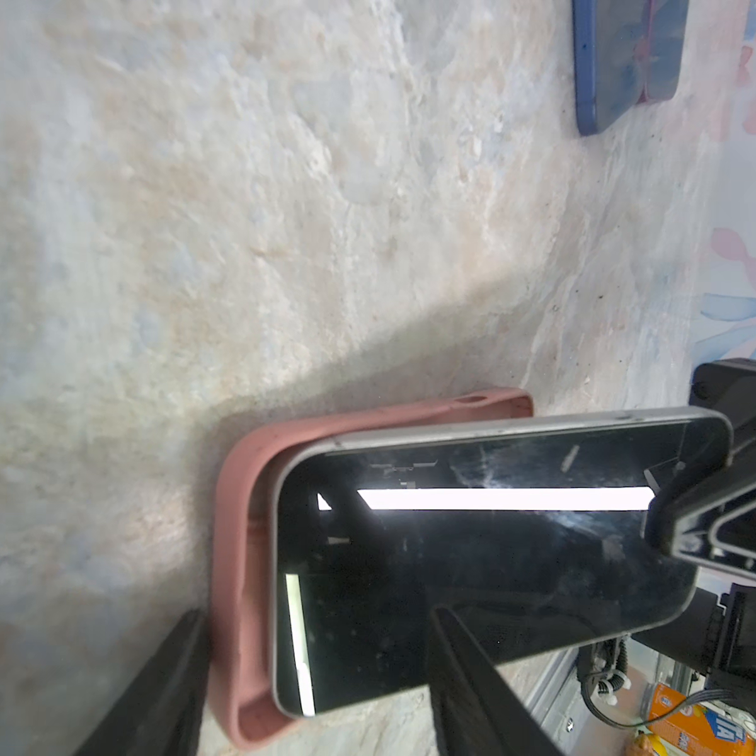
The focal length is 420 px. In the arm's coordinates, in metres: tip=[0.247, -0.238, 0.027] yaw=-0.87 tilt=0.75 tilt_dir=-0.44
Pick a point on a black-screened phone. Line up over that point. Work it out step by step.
Black-screened phone: pixel (477, 562)
Going straight down, the gripper lands at: (298, 619)
Gap right in the picture ≈ 0.047 m
Gap up in the picture ≈ 0.003 m
Picture right, in the arm's axes = (cos(yaw), sin(yaw)) = (cos(-0.87), sin(-0.87)) = (0.645, -0.764)
Picture up, in the arm's axes = (-sin(yaw), cos(yaw)) = (0.764, 0.645)
Move = gap right × picture right + gap up × picture up = 0.047 × (0.645, -0.764) + 0.003 × (0.764, 0.645) = (0.033, -0.034) m
New position = tip + move = (0.247, -0.238) + (0.033, -0.034) = (0.280, -0.272) m
Distance to move = √(0.033² + (-0.034)²) = 0.047 m
Lined up already (within 0.02 m)? 0.047 ≥ 0.02, so no
